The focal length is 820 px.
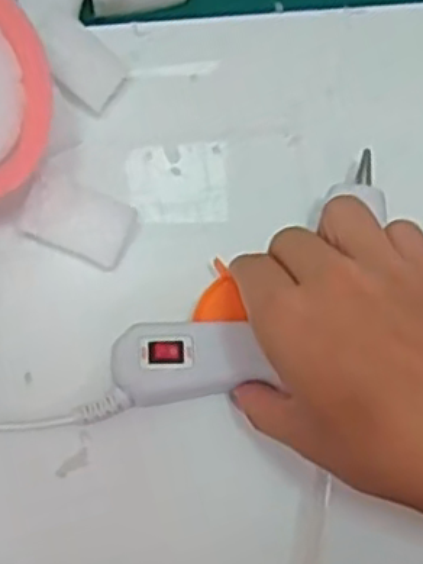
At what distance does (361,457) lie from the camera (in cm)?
27.7

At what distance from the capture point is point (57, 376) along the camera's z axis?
365mm

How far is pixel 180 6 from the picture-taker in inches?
18.54

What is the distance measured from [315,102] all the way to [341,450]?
0.700 feet

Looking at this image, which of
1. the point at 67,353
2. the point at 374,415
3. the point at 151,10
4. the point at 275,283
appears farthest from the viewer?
the point at 151,10

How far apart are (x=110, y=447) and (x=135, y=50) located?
0.21m

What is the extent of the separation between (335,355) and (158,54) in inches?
8.89

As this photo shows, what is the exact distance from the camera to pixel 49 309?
14.85 inches

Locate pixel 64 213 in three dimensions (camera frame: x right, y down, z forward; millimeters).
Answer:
(-68, -31, 378)

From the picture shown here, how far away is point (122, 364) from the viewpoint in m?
0.35

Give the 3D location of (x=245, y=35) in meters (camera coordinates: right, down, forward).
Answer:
(0.017, -0.129, 0.450)

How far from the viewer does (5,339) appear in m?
0.37

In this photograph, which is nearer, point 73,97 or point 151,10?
point 73,97

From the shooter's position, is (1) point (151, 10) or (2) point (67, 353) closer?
(2) point (67, 353)

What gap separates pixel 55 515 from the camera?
1.123 ft

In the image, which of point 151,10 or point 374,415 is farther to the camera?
point 151,10

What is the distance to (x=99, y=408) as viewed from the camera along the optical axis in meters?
0.35

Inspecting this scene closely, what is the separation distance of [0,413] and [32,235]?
0.09 meters

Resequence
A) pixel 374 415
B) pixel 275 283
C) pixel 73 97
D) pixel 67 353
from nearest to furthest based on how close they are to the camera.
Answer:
pixel 374 415
pixel 275 283
pixel 67 353
pixel 73 97

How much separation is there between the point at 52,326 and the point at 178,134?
4.77 inches

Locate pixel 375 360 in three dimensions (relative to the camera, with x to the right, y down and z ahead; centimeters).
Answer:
(5.3, 2.6, 27.5)

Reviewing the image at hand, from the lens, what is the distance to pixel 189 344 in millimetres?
355

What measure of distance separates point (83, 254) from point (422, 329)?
6.32 inches
